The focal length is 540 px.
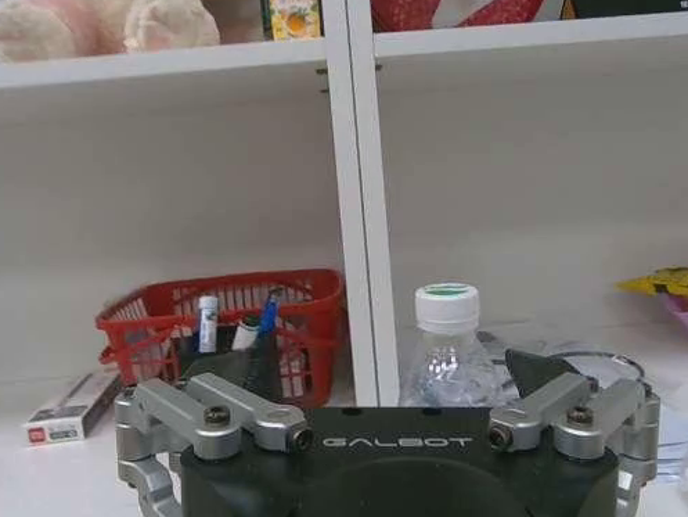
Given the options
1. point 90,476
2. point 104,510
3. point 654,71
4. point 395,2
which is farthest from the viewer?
point 654,71

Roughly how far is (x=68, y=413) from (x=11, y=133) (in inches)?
13.91

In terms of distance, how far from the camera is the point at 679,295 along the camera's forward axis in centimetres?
60.8

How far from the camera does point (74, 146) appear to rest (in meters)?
0.664

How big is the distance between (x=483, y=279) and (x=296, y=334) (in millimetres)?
298

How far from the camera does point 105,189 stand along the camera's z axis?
67.4cm

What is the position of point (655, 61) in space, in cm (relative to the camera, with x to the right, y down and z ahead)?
(33.5, -21.1, 56.4)

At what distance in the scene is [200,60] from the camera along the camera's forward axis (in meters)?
0.422

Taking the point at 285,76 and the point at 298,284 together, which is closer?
the point at 285,76

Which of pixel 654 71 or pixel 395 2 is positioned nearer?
pixel 395 2

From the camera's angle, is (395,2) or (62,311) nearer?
(395,2)

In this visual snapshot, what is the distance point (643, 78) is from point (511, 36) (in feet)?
1.114

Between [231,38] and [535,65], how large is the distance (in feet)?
1.024

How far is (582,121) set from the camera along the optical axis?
667 mm

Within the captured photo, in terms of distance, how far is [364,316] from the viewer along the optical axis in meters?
0.462

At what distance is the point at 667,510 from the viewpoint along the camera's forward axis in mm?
359

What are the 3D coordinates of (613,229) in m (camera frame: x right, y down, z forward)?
(0.351, -0.038, 0.695)

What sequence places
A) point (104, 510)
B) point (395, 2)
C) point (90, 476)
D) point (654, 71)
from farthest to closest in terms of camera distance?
point (654, 71) > point (395, 2) > point (90, 476) > point (104, 510)

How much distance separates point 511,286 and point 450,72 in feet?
0.997

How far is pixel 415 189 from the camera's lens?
68.0cm

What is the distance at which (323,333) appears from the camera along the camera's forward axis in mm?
540

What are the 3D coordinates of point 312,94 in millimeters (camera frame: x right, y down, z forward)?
(-37, -192, 631)

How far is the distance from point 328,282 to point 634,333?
1.299 feet
